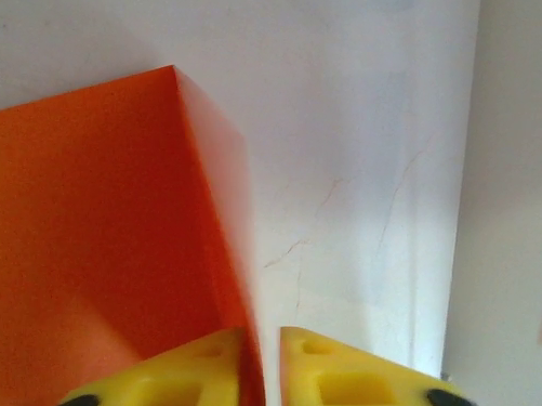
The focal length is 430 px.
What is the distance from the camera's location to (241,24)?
17.5 cm

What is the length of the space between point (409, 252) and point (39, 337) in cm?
36.6

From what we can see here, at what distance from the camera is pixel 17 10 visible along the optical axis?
0.336ft

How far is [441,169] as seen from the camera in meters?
0.50

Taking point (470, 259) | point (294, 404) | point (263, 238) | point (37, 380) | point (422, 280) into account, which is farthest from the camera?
point (470, 259)

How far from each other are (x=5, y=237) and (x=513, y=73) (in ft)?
2.35

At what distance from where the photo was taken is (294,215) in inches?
8.94

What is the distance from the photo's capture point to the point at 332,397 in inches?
2.84

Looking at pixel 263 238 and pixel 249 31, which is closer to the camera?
pixel 249 31

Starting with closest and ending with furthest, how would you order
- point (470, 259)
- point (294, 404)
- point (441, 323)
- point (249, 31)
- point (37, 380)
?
point (294, 404)
point (37, 380)
point (249, 31)
point (441, 323)
point (470, 259)

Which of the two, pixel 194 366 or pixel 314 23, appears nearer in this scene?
pixel 194 366

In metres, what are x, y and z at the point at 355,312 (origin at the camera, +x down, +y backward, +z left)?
(0.080, -0.315, -0.061)

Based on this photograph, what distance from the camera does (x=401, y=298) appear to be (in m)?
0.41

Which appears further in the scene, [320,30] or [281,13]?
[320,30]

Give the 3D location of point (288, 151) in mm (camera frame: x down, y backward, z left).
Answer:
(-26, -215, -9)

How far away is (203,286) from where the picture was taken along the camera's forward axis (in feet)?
0.54

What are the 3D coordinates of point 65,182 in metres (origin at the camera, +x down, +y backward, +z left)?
(-0.006, -0.114, 0.057)

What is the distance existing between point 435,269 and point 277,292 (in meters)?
0.36

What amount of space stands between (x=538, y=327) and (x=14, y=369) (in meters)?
0.69

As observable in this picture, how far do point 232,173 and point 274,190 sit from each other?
3.5 cm

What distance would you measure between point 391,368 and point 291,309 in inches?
6.56

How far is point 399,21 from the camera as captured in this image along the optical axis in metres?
0.33

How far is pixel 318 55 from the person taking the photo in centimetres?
23.1
